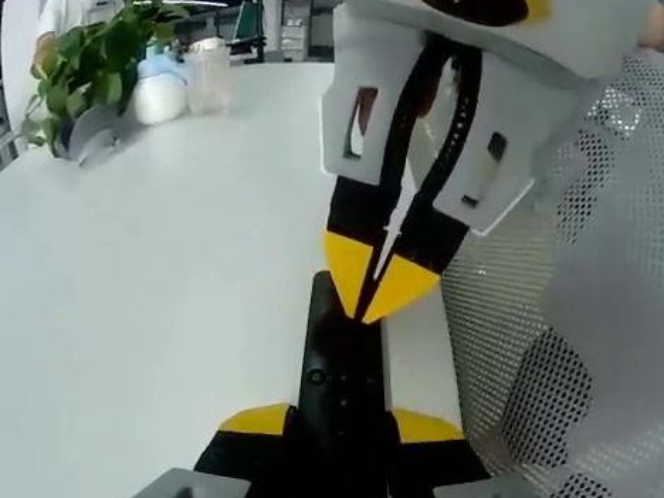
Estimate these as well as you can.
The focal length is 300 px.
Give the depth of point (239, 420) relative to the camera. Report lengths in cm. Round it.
8 cm
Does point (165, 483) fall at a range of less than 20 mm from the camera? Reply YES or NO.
NO
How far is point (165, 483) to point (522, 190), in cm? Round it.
13 cm
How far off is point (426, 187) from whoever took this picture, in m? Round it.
0.10 m
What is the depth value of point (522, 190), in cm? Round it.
8 cm
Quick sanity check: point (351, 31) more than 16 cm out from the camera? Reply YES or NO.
NO
